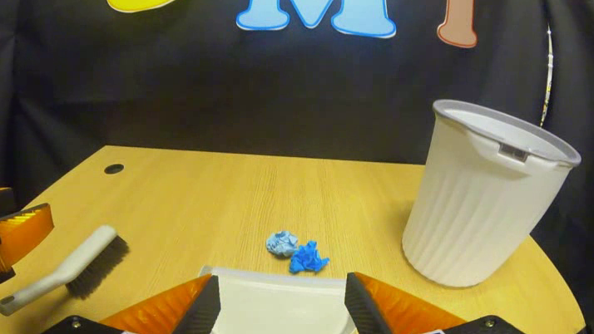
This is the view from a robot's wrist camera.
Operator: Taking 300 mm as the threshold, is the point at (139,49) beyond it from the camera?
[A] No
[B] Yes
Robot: B
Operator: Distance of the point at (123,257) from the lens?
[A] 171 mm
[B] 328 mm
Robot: B
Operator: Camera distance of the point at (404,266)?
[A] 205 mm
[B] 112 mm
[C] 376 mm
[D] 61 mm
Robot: C
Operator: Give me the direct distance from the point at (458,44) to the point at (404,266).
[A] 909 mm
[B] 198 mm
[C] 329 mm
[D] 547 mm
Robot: D
